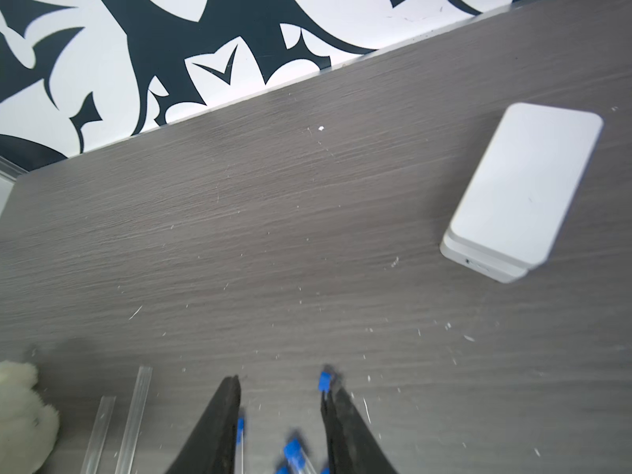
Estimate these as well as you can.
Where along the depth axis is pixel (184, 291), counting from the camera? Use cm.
33.9 centimetres.
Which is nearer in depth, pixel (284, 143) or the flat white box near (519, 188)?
The flat white box near (519, 188).
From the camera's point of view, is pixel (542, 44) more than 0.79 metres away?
Nope.
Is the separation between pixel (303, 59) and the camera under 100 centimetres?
Yep.
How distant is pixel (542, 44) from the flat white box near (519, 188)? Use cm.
25.3 centimetres.
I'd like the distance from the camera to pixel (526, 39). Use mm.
375 millimetres.
